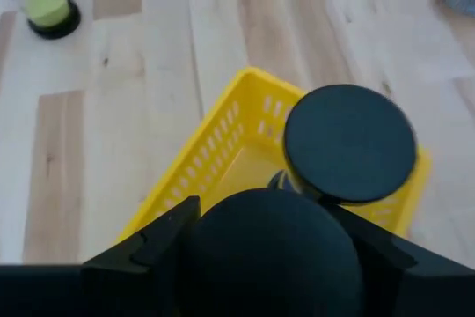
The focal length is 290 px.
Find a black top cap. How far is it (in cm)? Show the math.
Position in the image: (348, 136)
Endpoints: (284, 143), (415, 143)
Size in pixels = 415 − 284 = 131 px
Real size ≈ 4.5 cm
Distance = focal length × real size ÷ size in pixels = 290 × 4.5 ÷ 131 = 10.0 cm
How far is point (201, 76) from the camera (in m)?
0.24
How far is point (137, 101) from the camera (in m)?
0.23
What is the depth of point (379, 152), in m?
0.10
